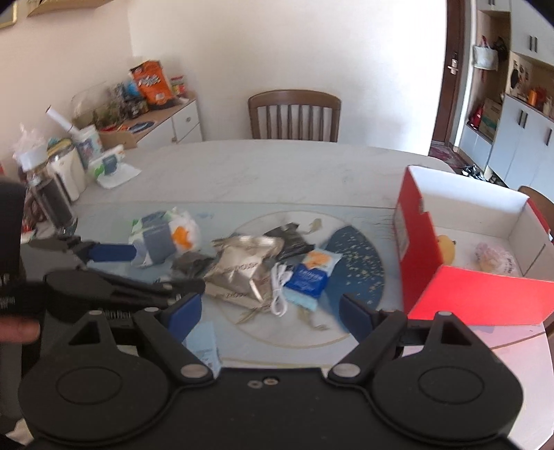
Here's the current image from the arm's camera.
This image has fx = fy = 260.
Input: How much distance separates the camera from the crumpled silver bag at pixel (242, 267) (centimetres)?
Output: Somewhere near 32 centimetres.
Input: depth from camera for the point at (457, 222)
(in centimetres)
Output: Roughly 38 centimetres from the viewpoint.
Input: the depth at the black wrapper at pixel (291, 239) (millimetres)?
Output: It's 357 millimetres away.
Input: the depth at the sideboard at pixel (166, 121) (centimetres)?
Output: I'd say 94 centimetres.
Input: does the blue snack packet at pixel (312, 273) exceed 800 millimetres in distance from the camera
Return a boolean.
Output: false
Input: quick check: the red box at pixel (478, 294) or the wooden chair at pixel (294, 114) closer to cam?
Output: That's the red box.
